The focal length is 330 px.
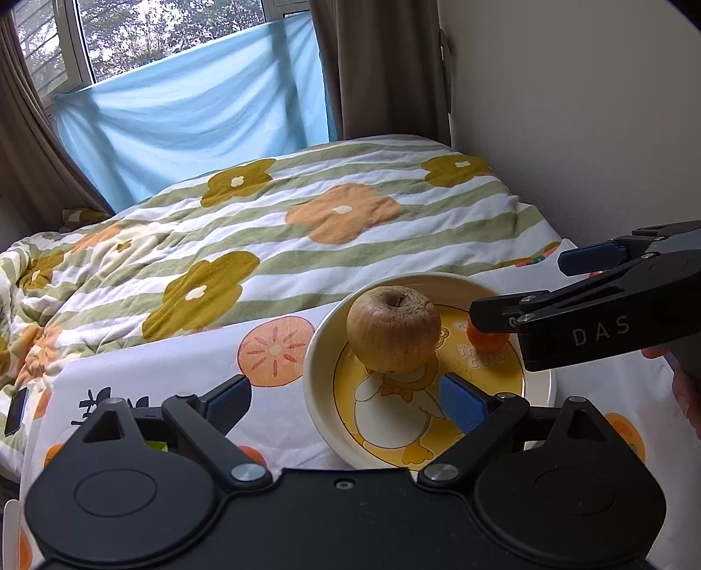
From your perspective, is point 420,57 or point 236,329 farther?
point 420,57

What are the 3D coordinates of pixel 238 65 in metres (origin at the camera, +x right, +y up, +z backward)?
(-0.460, 1.033, -1.080)

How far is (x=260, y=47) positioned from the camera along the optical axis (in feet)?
3.426

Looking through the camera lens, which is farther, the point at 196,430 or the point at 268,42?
the point at 268,42

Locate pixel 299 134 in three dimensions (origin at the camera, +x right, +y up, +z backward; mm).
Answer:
(-209, 798, -1376)

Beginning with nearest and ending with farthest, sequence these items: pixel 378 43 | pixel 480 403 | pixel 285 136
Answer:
1. pixel 480 403
2. pixel 378 43
3. pixel 285 136

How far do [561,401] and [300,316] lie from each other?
267mm

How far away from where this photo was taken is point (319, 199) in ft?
2.851

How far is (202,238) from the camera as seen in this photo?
2.770ft

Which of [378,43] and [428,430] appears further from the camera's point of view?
[378,43]

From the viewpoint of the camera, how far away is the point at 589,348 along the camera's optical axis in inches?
3.32

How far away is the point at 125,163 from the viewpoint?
1.204 m

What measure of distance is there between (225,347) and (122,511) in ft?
0.957

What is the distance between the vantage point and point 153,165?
1.257 m

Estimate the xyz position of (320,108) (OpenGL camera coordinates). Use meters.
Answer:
(-0.111, 0.907, -1.314)

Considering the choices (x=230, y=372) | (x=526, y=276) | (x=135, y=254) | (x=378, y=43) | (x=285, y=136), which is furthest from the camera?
(x=285, y=136)

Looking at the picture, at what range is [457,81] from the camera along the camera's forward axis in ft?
3.390

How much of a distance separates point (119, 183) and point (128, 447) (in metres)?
1.724

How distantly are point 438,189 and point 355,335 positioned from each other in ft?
2.368

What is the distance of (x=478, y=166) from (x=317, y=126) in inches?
33.09

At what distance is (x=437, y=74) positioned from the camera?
3.485 ft

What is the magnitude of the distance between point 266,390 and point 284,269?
422 mm

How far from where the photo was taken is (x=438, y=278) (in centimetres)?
30.2
